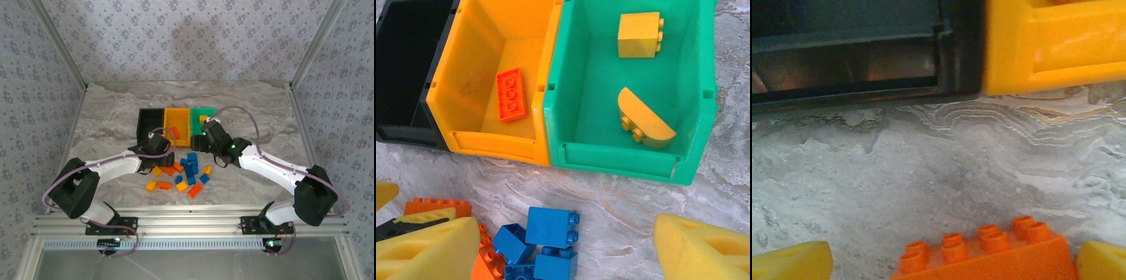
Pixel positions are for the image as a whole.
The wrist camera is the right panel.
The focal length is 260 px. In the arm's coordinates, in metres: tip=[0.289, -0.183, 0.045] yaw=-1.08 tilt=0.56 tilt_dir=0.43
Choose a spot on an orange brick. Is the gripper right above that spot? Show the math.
Orange brick: at (987, 271)
Spot straight below the gripper: (954, 256)
Offset right in the image ≈ 0.011 m
Offset up in the image ≈ -0.005 m
Image right, in the arm's axes = (cos(yaw), sin(yaw)) = (cos(-1.08), sin(-1.08)) = (0.471, -0.882)
Image up, in the arm's axes = (-sin(yaw), cos(yaw)) = (0.882, 0.471)
Move = offset right * image right + offset up * image up = 0.011 * (0.471, -0.882) + (-0.005) * (0.882, 0.471) = (0.001, -0.012) m
New position = tip + move = (0.289, -0.183) + (0.001, -0.012) = (0.290, -0.195) m
Length of the move = sqrt(0.001^2 + (-0.012)^2) = 0.012 m
Lined up (within 0.02 m)? 0.012 < 0.02, so yes
